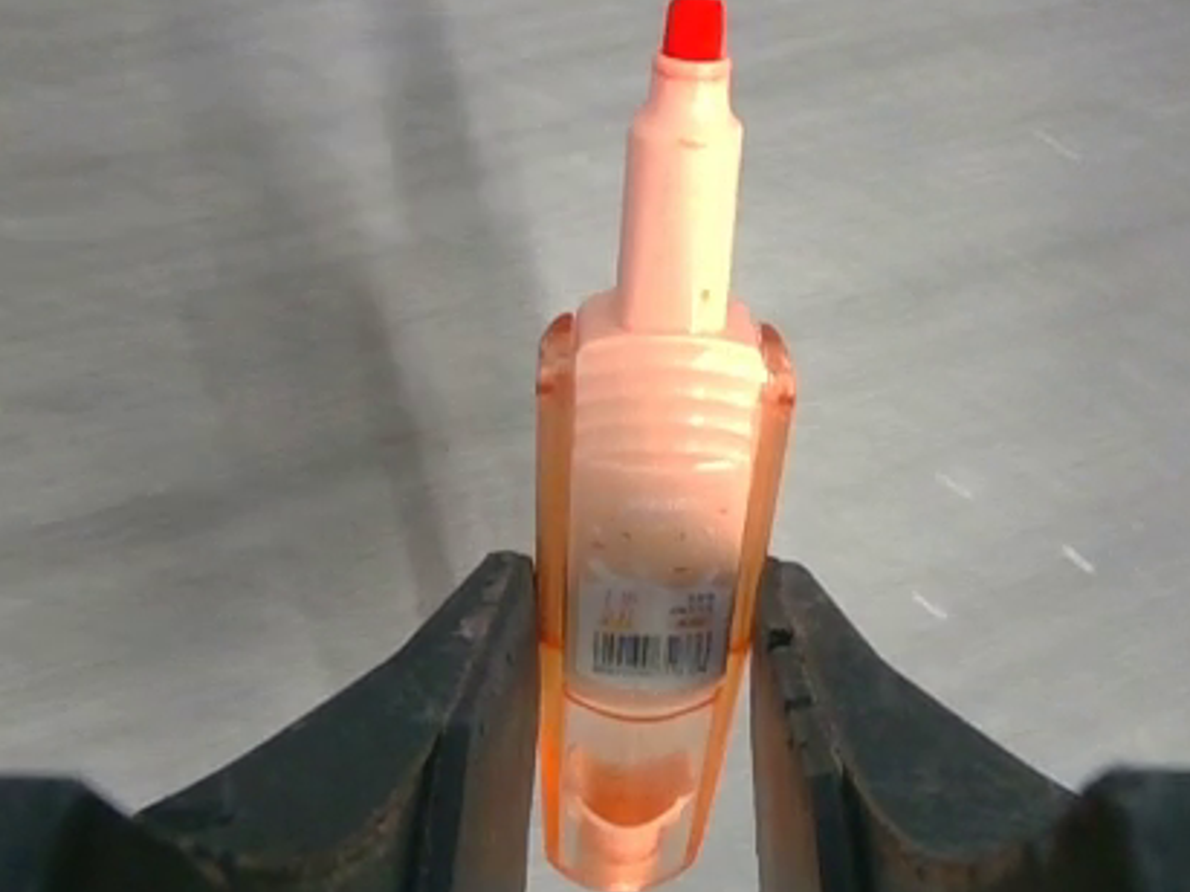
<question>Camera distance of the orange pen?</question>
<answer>123 mm.</answer>
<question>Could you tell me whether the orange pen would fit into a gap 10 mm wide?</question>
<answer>No.</answer>
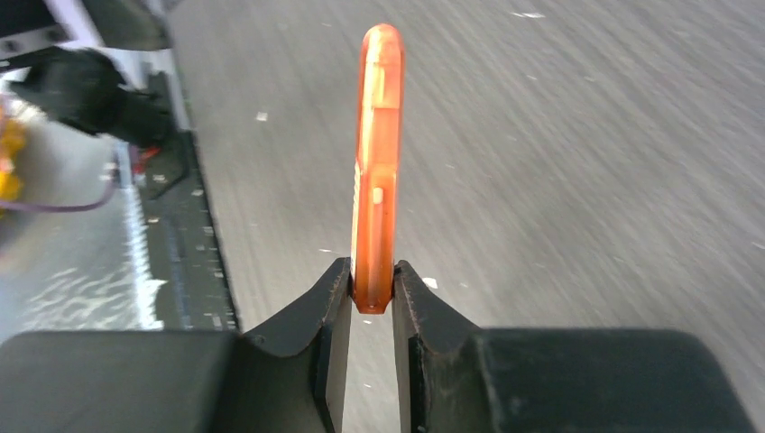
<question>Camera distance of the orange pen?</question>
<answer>102 mm.</answer>
